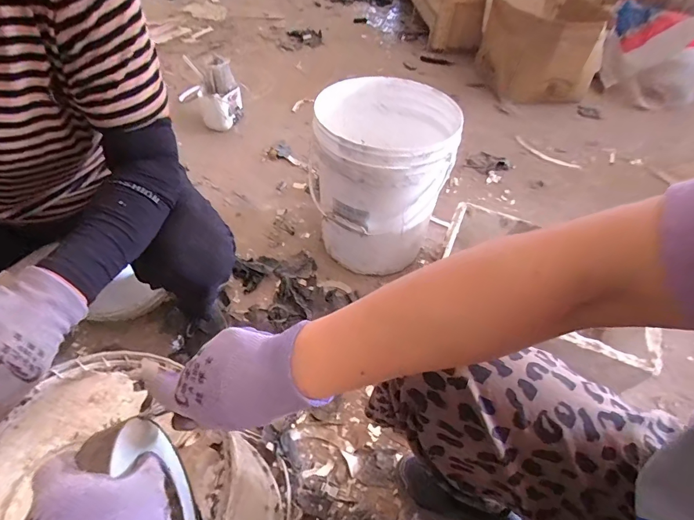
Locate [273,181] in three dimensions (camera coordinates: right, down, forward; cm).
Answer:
(-24.5, -26.0, 126.5)

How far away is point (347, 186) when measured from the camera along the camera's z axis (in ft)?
2.719

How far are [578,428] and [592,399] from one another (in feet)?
0.122

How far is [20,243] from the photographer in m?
0.615

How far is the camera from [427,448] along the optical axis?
0.392 metres

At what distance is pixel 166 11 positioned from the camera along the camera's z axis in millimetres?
2252

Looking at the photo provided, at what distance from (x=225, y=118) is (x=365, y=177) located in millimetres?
832

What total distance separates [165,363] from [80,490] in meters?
0.231

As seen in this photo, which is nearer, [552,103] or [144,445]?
[144,445]

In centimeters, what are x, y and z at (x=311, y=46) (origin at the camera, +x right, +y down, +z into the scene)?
(-19.7, -120.3, 214.8)

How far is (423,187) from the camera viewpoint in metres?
0.804

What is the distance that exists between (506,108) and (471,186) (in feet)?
2.779

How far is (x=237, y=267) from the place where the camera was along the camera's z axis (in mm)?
996

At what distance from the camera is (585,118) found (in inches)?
71.94

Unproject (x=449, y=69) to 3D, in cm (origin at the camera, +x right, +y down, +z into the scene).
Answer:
(58.5, -108.5, 218.0)

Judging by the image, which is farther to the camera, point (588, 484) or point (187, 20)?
point (187, 20)

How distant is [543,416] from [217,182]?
1138mm

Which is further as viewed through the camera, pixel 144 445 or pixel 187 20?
pixel 187 20

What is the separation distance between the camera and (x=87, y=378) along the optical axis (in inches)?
16.64

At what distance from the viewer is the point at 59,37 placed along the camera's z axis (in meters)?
0.380

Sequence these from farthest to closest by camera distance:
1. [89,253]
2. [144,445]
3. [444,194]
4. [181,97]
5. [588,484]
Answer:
[181,97] → [444,194] → [89,253] → [588,484] → [144,445]

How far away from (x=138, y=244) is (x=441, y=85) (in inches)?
82.07

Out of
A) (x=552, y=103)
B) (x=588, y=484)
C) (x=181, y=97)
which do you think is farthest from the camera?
(x=552, y=103)
